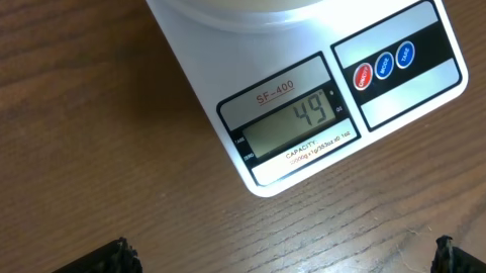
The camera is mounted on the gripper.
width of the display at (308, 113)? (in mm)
19 mm
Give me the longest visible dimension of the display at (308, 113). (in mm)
52 mm
